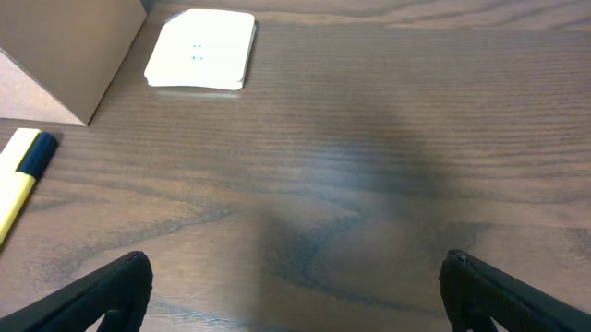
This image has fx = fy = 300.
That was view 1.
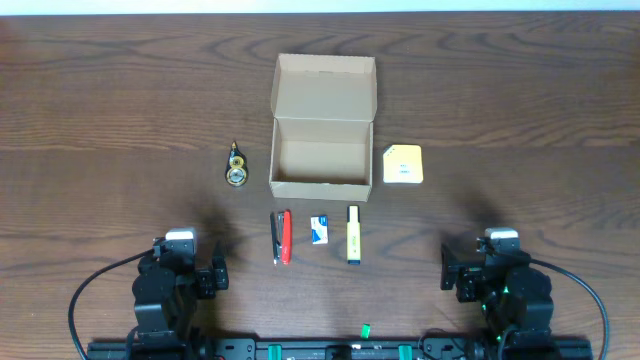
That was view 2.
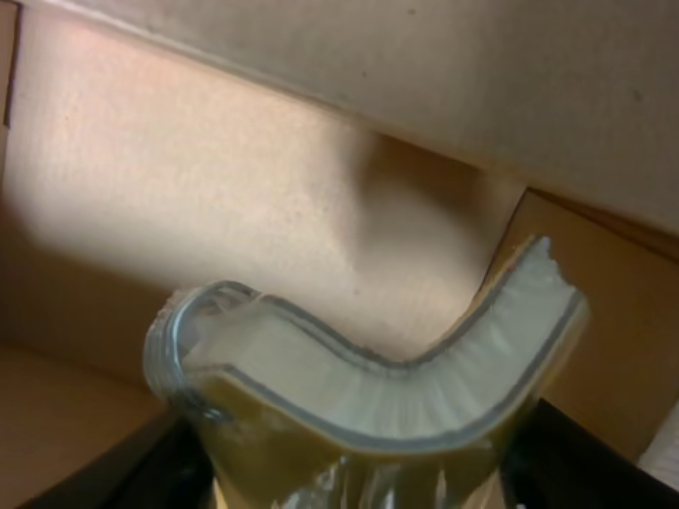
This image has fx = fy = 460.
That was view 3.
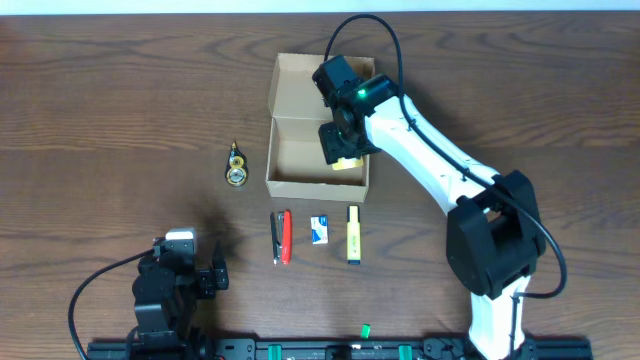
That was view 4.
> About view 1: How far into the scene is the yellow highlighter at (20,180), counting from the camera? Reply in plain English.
0.198 m.
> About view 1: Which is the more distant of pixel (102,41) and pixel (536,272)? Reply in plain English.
I'd go with pixel (102,41).
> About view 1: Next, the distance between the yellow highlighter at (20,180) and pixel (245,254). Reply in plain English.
Close to 0.160 m.
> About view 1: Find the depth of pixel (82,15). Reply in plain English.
Approximately 0.208 m.
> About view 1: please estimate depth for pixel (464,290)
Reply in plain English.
That's 0.082 m.
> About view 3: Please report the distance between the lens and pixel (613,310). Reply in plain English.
Approximately 0.102 m.
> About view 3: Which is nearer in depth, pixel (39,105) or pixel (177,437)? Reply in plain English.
Pixel (177,437), by the look of it.
